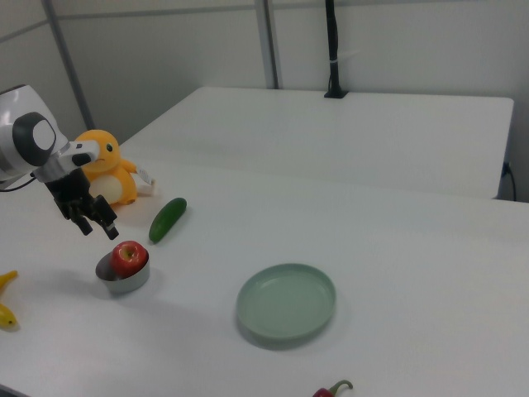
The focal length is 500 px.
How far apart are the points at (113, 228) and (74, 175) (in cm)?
13.6
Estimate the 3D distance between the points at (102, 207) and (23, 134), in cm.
22.9
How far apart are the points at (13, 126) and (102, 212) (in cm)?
24.3
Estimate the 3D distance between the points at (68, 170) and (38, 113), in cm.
12.1
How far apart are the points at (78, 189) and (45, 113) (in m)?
0.160
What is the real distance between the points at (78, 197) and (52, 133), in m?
0.151
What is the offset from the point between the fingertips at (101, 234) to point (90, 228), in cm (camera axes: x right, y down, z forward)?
-3.3, -1.1, 2.7
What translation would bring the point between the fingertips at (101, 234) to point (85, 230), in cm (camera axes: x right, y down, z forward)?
-4.0, -0.8, 1.7
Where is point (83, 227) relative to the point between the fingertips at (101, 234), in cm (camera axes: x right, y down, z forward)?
-4.4, -1.4, 1.2
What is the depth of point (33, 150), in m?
0.843
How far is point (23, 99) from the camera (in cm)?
88.6
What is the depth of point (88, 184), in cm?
101.8
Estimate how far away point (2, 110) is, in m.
0.863
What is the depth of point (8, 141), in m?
0.824
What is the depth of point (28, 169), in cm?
86.0
